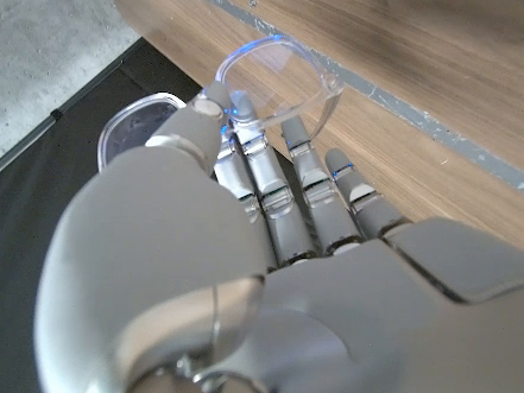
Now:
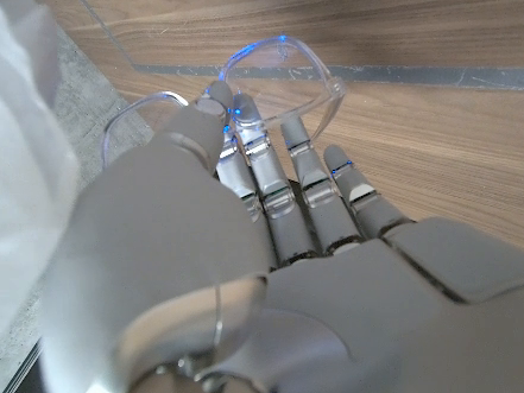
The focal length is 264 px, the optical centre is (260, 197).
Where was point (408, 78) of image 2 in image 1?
[345, 74]
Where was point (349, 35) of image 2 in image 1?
[309, 13]
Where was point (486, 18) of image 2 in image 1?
[401, 49]
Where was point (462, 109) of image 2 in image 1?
[376, 117]
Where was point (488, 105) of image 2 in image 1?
[392, 120]
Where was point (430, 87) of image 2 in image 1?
[359, 88]
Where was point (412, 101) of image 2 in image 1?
[345, 94]
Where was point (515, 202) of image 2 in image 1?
[396, 203]
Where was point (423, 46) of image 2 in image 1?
[359, 51]
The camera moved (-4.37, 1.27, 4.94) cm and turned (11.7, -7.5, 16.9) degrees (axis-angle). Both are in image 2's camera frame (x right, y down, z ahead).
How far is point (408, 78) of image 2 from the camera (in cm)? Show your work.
Match in image 1: (345, 74)
Lens distortion: small, but non-square pixels can throw off triangulation
Depth by eye ≈ 26.8 cm
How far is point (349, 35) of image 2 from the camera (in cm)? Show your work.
Match in image 1: (309, 13)
Lens distortion: small, but non-square pixels can throw off triangulation
Depth by eye ≈ 26.5 cm
